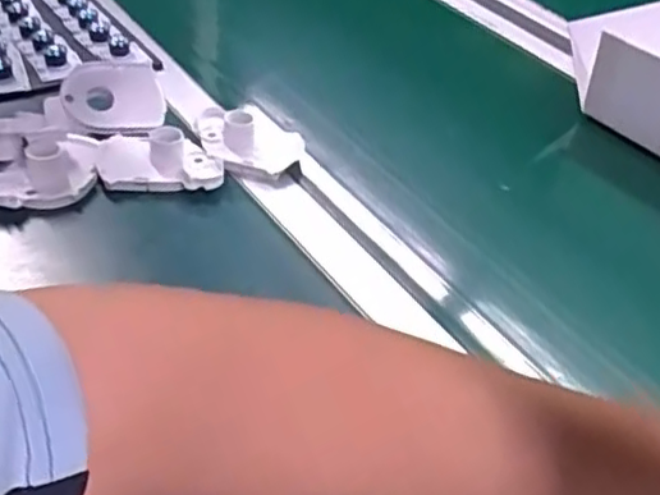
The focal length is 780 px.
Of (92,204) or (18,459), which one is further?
(92,204)

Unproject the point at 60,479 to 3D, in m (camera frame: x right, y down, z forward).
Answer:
(-0.073, 0.063, 0.220)

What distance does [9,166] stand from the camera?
618 millimetres

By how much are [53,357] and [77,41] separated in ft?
2.068

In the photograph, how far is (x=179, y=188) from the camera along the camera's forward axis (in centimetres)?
63.2

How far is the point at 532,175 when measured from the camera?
2.773ft

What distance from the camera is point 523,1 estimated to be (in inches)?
46.16

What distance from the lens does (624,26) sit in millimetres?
793

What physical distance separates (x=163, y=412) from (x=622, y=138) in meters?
0.640

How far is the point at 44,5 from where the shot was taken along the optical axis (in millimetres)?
845

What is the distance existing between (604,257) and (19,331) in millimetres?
669

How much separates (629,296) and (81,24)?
62.6 centimetres

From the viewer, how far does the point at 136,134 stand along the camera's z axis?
0.682 meters

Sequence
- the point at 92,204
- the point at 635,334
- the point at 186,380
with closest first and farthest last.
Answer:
the point at 186,380 < the point at 92,204 < the point at 635,334

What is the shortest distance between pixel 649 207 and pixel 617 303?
101 mm

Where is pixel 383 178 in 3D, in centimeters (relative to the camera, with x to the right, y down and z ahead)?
(5.2, -6.8, 76.3)

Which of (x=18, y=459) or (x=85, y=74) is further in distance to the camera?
(x=85, y=74)

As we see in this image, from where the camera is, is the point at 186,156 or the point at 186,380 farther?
the point at 186,156

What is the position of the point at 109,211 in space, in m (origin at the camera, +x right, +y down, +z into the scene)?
(-0.174, -0.029, 0.631)

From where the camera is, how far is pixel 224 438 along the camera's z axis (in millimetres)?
241

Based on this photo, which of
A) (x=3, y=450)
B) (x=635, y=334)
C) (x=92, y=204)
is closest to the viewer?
(x=3, y=450)

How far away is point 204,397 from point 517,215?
653 millimetres

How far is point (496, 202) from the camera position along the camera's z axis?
2.768 ft
